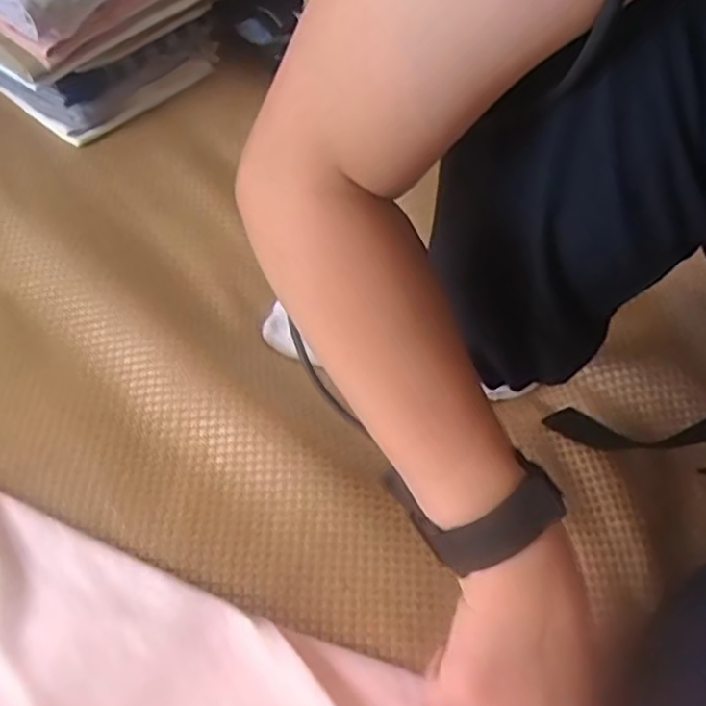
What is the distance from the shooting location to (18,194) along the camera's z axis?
58.9 centimetres

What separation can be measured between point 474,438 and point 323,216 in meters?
0.118

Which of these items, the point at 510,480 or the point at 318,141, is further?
the point at 510,480

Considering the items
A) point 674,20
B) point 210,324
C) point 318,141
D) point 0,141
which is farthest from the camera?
point 0,141

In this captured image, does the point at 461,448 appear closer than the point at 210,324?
Yes

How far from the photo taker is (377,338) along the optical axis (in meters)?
0.311

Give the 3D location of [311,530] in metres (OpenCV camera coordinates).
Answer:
(-0.027, 0.111, 0.454)

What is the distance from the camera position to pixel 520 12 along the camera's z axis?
0.212m

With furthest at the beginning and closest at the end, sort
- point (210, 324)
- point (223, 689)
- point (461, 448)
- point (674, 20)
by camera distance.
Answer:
point (210, 324) → point (223, 689) → point (461, 448) → point (674, 20)

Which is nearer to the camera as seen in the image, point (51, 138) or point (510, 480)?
point (510, 480)

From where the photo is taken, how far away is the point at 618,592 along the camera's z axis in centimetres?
47.8

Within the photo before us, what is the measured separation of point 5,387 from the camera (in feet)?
1.616

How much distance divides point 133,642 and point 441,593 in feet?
0.592

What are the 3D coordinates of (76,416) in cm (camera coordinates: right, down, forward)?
(-19.1, 4.3, 47.8)

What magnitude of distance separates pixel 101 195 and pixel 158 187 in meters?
0.050

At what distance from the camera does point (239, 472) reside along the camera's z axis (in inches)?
18.41

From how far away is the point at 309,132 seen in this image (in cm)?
26.5

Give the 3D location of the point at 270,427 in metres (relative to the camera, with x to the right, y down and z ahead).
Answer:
(-0.056, 0.049, 0.476)

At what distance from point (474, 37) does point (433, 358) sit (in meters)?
0.138

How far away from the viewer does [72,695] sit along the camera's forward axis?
37.3cm

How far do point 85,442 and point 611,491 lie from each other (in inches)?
14.00

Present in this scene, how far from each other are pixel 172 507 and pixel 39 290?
0.701 feet

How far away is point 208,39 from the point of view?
2.312ft
